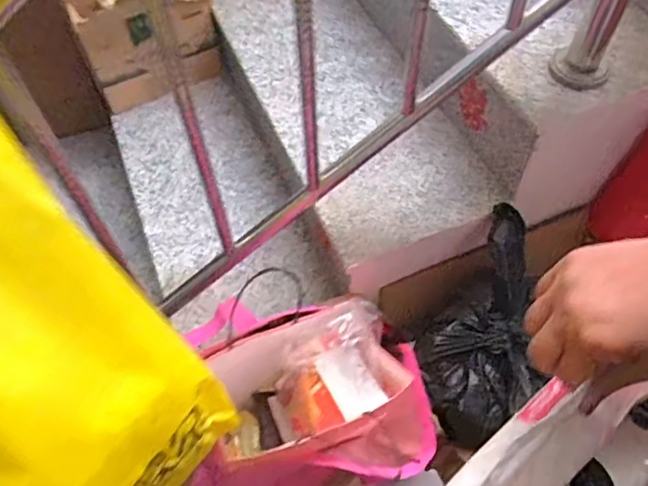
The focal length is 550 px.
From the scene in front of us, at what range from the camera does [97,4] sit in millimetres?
1176

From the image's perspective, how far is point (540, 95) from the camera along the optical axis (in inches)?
29.91

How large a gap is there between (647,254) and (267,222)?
1.718 ft

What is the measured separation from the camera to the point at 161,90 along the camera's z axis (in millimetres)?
1241

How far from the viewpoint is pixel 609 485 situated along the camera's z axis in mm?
1030

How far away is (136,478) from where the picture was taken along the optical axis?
15.10 inches

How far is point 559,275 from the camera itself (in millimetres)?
324

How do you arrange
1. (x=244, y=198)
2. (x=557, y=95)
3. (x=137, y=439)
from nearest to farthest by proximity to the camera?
(x=137, y=439) → (x=557, y=95) → (x=244, y=198)

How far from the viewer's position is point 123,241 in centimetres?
128.7

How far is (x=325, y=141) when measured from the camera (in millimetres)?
956

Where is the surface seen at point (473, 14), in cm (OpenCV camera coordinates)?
(24.1, -36.9, 87.4)

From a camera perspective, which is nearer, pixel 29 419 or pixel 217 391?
pixel 29 419

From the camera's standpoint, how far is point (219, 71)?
1267mm

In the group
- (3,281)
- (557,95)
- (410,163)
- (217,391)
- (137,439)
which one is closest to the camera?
(3,281)

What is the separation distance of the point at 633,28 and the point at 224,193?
0.783 meters

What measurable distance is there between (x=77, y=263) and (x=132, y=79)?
3.226ft

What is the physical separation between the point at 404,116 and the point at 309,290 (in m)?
0.413

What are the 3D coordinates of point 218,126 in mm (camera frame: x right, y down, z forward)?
(-235, -260, 1229)

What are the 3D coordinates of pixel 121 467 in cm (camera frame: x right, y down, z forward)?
(-13.6, 15.1, 37.2)

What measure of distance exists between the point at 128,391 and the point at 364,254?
1.699 feet

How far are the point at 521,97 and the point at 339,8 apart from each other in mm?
567

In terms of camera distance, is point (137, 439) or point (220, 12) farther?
point (220, 12)

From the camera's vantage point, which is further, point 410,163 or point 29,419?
point 410,163
